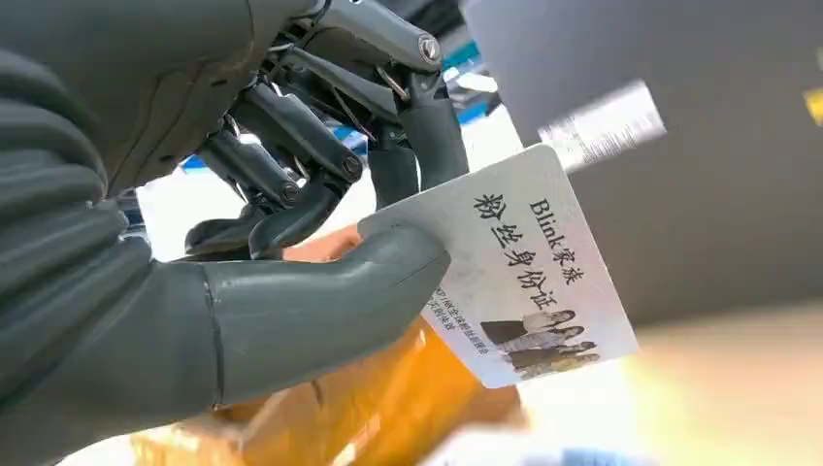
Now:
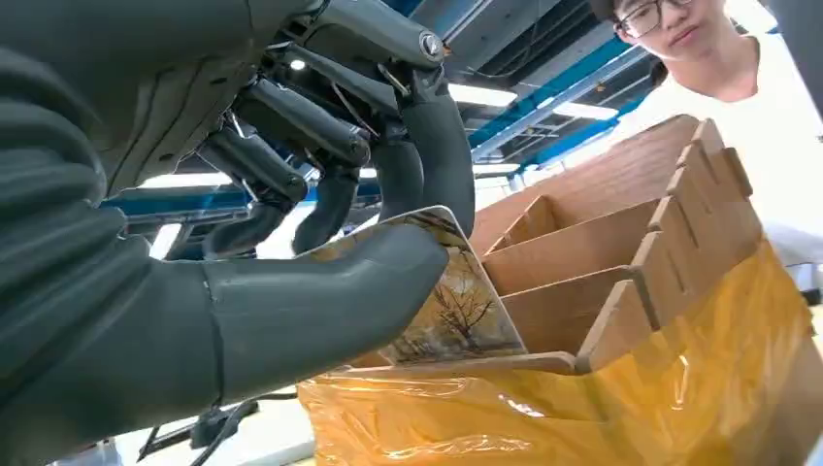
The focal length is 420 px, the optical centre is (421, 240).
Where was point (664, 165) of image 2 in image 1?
hidden
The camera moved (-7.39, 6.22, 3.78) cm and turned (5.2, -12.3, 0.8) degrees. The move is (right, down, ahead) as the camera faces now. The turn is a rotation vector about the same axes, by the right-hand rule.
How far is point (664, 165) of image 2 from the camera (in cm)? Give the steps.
Same point in image 1: hidden, so can't triangulate
Estimated depth ~ 19.9 cm
